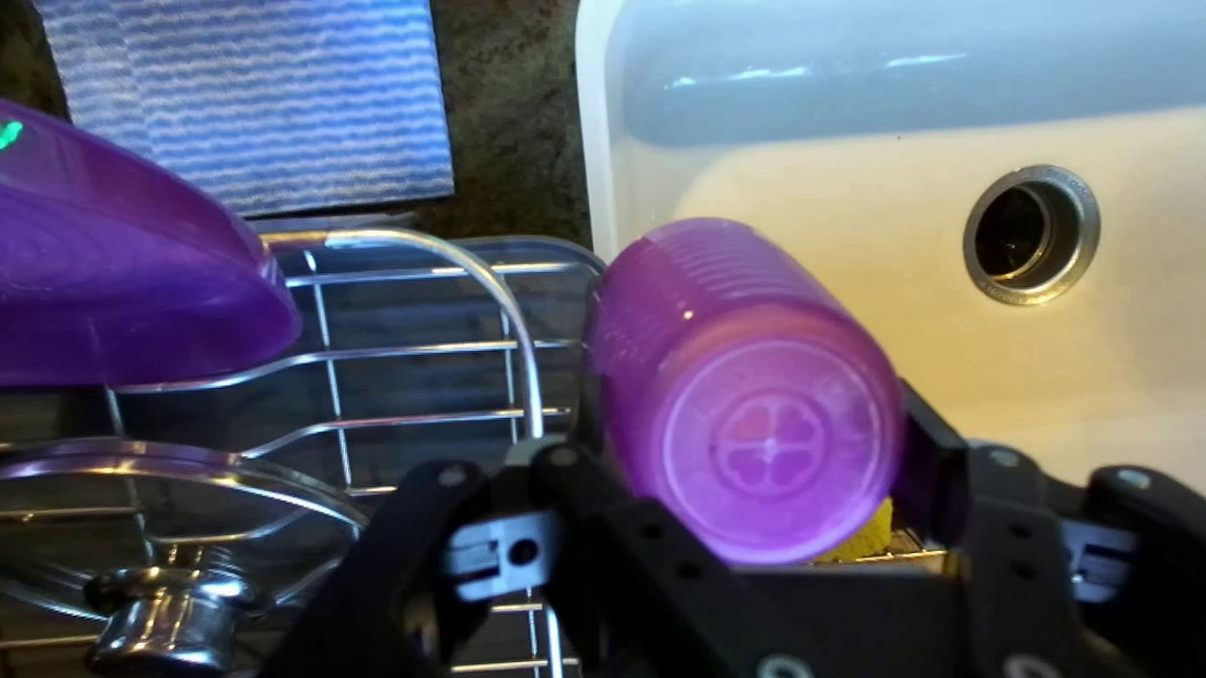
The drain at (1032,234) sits 57.8 cm from the camera.
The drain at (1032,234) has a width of 11.2 cm.
